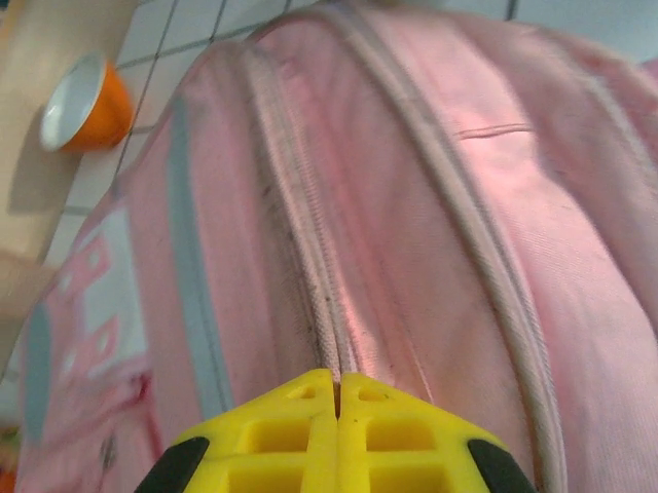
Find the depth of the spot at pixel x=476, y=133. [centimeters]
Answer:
13.9 cm, roughly.
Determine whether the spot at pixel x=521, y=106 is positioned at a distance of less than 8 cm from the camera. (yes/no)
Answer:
No
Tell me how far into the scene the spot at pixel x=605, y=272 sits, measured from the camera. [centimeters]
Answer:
Estimated at 12.1 cm.
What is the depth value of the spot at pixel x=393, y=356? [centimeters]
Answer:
That's 11.8 cm.
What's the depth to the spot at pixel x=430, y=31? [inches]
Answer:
Its depth is about 6.2 in.
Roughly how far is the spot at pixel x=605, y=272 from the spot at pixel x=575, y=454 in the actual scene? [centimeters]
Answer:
It comes to 5.3 cm.
